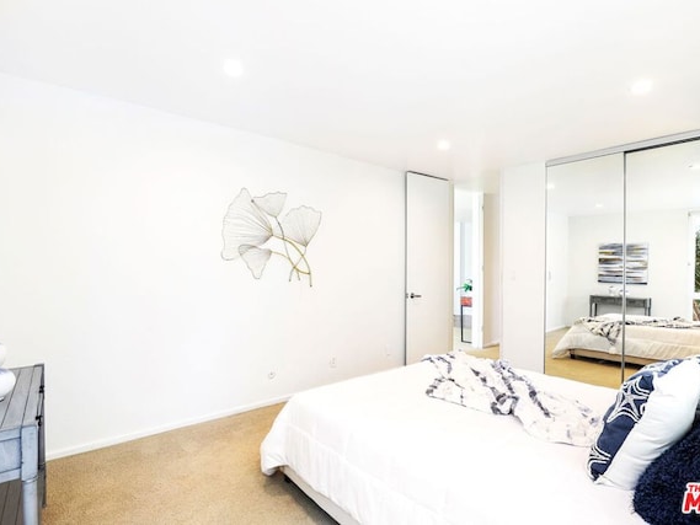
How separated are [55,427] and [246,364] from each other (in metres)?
1.35

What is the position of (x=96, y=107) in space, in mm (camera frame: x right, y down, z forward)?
(-1759, -1074, 2691)

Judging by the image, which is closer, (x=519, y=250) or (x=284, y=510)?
(x=284, y=510)

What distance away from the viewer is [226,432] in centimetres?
294

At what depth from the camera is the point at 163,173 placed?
9.74 feet

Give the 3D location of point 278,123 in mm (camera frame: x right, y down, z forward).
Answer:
(-592, -1149, 3216)

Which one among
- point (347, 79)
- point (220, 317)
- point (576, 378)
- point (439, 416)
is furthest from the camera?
point (576, 378)

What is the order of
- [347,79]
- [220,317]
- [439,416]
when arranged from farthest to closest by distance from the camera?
[220,317]
[347,79]
[439,416]

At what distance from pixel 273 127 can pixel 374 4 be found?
1707 mm

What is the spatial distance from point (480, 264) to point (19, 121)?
5.33 metres

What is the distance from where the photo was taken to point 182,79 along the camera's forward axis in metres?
2.48

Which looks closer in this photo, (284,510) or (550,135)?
(284,510)

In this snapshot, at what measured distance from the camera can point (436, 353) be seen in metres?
5.04

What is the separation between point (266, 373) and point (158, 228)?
1.55 metres

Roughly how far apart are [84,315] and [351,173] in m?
2.74

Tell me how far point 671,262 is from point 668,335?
25.2 inches

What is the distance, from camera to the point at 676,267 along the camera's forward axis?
3390mm

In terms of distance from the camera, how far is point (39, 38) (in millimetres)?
2062

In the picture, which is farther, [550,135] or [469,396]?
[550,135]

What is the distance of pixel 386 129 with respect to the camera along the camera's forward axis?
10.9ft

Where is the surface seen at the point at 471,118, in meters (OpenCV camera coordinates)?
(0.96, -1.14, 3.09)

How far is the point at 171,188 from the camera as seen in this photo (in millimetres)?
3007

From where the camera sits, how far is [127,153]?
2.81 m
